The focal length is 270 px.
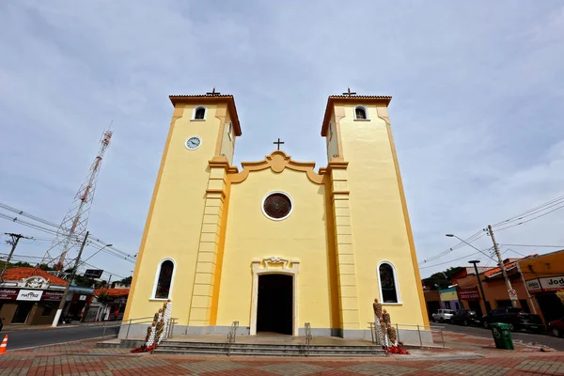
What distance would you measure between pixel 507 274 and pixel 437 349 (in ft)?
62.1

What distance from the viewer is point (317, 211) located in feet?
47.3

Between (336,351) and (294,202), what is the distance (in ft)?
24.1

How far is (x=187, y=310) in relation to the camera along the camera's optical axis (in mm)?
11914

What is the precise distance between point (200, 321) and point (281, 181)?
796cm

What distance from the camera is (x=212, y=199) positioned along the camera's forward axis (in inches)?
546

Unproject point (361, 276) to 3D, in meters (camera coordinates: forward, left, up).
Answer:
(12.55, -3.73, -4.17)

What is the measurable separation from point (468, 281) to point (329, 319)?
2905cm

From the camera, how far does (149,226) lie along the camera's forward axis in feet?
44.6

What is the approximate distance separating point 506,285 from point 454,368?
2246 centimetres

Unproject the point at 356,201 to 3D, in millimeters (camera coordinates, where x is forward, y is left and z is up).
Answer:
(14164, -3954, -721)

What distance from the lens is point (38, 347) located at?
37.2 ft

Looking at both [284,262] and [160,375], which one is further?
[284,262]

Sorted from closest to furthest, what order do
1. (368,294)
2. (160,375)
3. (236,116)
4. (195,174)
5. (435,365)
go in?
(160,375) → (435,365) → (368,294) → (195,174) → (236,116)

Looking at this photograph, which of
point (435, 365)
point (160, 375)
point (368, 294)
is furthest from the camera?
point (368, 294)

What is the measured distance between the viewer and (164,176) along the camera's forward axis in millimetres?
14930

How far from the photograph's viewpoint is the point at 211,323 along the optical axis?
39.3 ft

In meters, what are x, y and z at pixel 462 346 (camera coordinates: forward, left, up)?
(11.91, -8.05, -7.05)

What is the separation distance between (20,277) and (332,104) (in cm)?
3273

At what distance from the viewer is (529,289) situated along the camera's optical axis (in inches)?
853

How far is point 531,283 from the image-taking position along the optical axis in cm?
2156

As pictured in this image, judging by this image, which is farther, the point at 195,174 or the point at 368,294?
the point at 195,174

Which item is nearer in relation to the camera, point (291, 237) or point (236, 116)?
point (291, 237)
